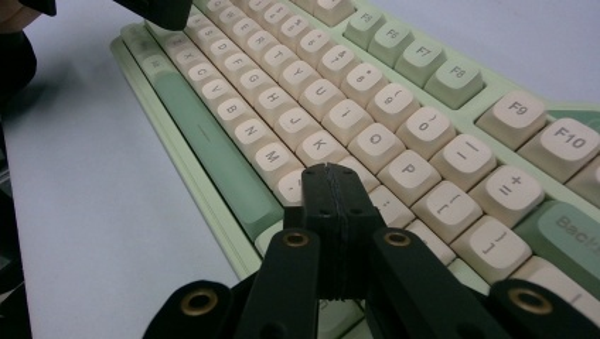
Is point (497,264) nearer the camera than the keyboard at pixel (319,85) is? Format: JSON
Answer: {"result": true}
